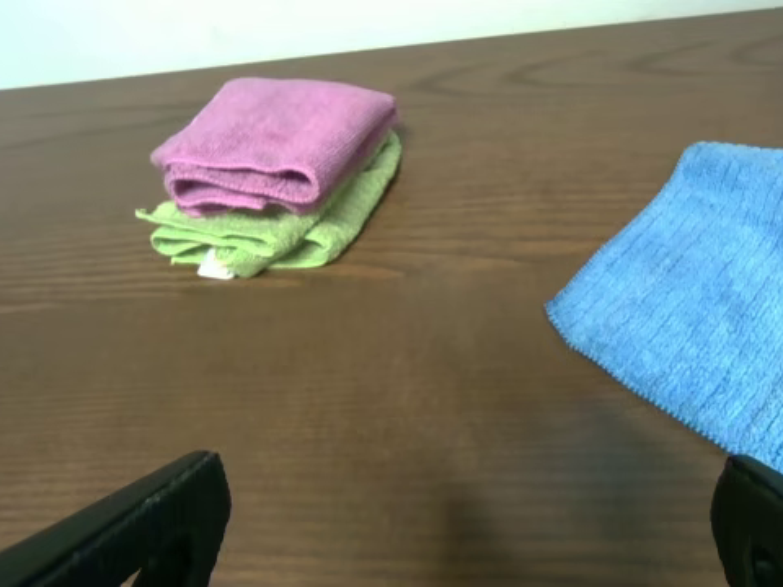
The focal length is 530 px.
Prompt: Would shoving the lime-green cloth at (x=263, y=238) leftward bring it closer to the middle of the picture?
Response: no

Prompt: Drag the lime-green cloth at (x=263, y=238) horizontally toward the nearest side edge of the frame. Which of its sides is at the front, right or left?
Response: left

